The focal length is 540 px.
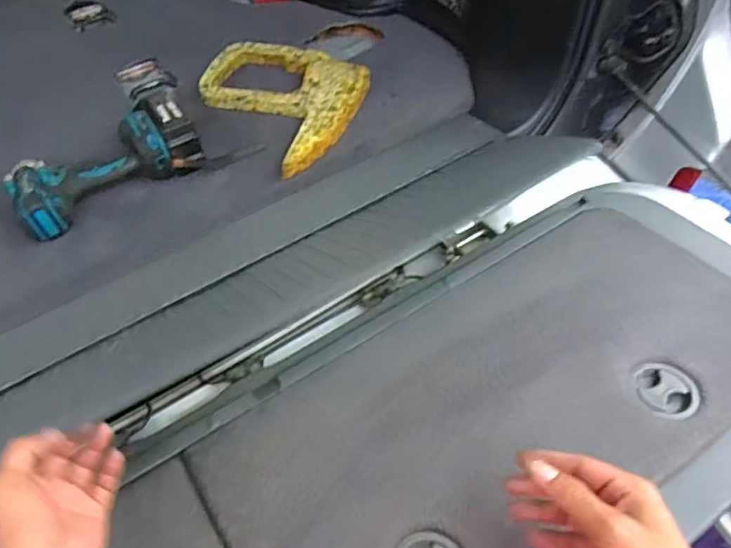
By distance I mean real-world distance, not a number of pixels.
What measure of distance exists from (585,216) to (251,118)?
1.603 feet

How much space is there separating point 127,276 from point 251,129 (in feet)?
0.996

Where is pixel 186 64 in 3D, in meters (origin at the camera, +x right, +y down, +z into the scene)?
(-0.309, -0.360, 0.926)

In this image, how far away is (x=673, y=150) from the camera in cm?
84.2

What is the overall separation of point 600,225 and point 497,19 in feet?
1.078

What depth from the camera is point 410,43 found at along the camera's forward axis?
951 mm

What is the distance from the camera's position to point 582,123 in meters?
0.834

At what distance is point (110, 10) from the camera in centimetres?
109.8

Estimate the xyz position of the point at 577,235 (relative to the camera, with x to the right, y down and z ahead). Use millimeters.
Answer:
(247, -45, 658)

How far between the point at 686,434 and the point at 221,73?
2.552 feet

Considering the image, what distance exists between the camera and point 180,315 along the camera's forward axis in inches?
22.20

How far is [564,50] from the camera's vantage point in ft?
2.357

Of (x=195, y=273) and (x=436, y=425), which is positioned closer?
(x=436, y=425)

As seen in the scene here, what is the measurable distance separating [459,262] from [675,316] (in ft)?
0.758

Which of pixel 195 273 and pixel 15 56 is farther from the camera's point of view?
pixel 15 56

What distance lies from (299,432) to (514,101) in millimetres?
555

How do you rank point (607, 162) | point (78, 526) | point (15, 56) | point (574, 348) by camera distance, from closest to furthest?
point (78, 526) < point (574, 348) < point (607, 162) < point (15, 56)

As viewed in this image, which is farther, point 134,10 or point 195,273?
point 134,10

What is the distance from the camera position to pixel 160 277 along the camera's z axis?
2.018 ft

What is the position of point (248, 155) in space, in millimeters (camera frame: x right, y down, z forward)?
(-166, -166, 758)

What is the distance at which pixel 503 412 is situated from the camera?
0.501 metres

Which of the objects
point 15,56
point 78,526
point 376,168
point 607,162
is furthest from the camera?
point 15,56

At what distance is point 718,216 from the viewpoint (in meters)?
0.698
